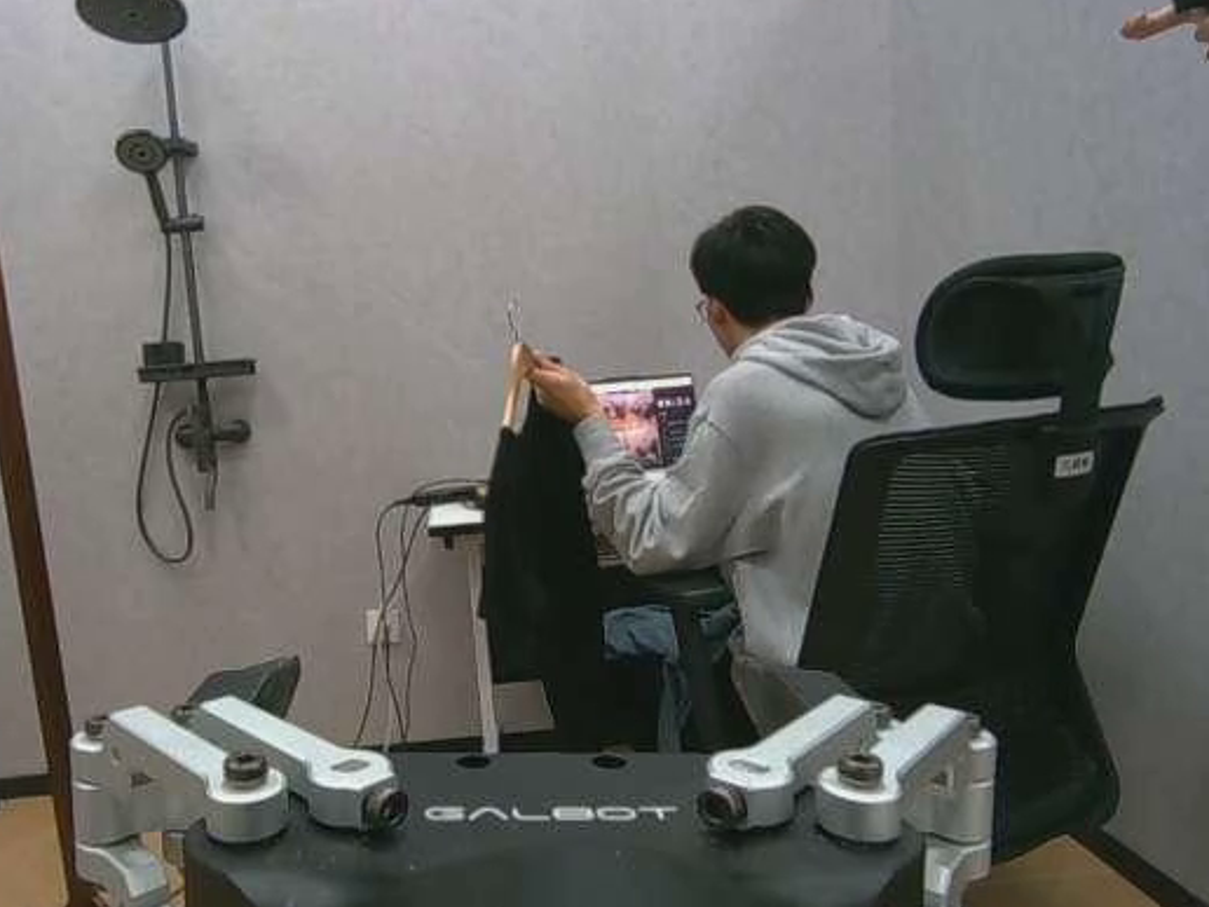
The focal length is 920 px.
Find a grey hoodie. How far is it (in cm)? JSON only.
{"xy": [816, 385], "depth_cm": 134.8}
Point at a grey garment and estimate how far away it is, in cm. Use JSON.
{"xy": [638, 631], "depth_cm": 168.3}
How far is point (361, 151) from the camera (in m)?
2.35
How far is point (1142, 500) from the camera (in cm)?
163.3
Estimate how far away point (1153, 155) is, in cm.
155.2
